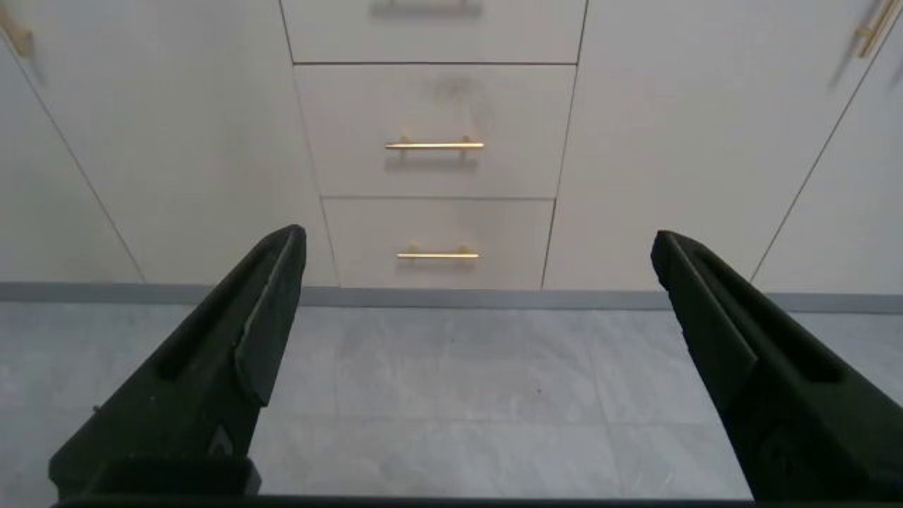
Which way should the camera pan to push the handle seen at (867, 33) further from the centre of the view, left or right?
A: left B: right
A: left
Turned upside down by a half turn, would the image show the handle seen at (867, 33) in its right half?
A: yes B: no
B: no
